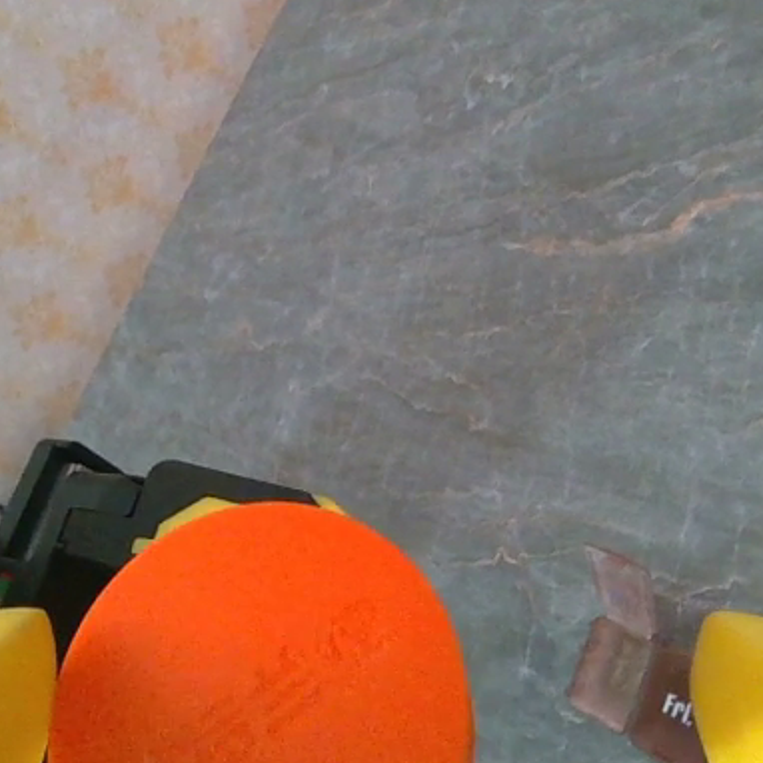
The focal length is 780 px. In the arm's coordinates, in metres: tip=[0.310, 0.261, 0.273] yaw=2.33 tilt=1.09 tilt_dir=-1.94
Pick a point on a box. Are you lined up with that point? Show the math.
Box: at (632, 658)
Where the gripper would land if lowered straight down: (378, 648)
Error right in the image ≈ -0.065 m (measured parallel to the ground, though from here the point appears right of the landing spot)
Error up in the image ≈ 0.022 m
Image right, in the arm's axes = (cos(yaw), sin(yaw)) = (cos(2.33), sin(2.33)) = (-0.688, 0.725)
Image up, in the arm's axes = (-sin(yaw), cos(yaw)) = (-0.725, -0.688)
Move = error right × image right + error up × image up = -0.065 × (-0.688, 0.725) + 0.022 × (-0.725, -0.688) = (0.029, -0.062) m
Goal = tip + move = (0.310, 0.261) + (0.029, -0.062) = (0.339, 0.199) m
Distance to move = √(0.029² + (-0.062)²) = 0.068 m
Lined up (within 0.02 m)? 0.068 ≥ 0.02, so no
